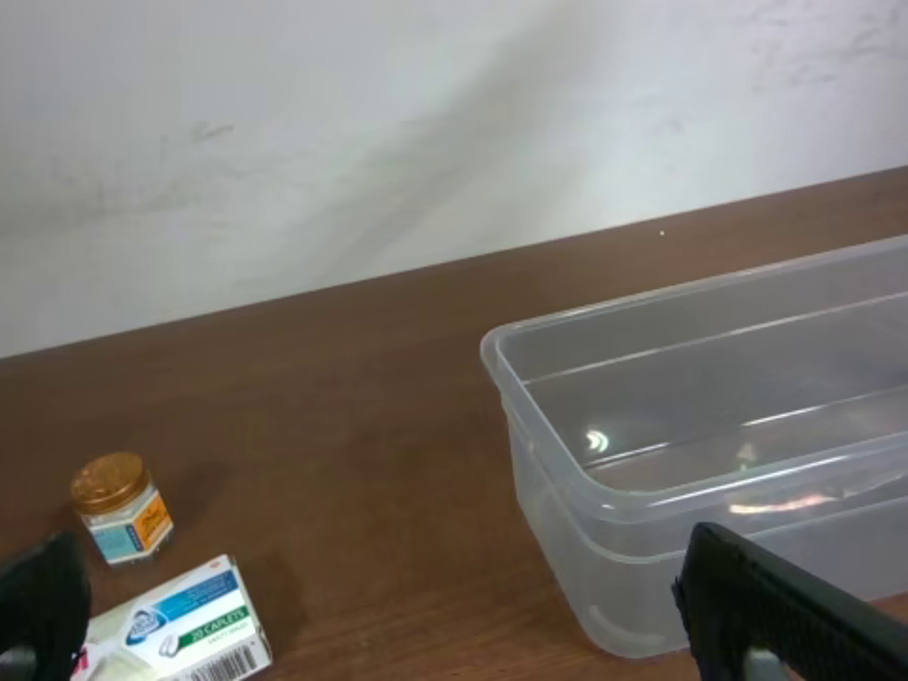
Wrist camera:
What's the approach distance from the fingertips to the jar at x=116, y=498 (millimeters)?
175 millimeters

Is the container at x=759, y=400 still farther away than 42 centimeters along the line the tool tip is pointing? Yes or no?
no

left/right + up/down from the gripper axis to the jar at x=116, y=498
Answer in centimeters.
14.0 centimeters to the left / 13.8 centimeters down

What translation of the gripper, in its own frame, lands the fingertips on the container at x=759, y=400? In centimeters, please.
21.0 centimeters to the right / 11.0 centimeters down / 22.7 centimeters forward

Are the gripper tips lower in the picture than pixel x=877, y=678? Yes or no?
no

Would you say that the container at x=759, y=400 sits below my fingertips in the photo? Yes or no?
no

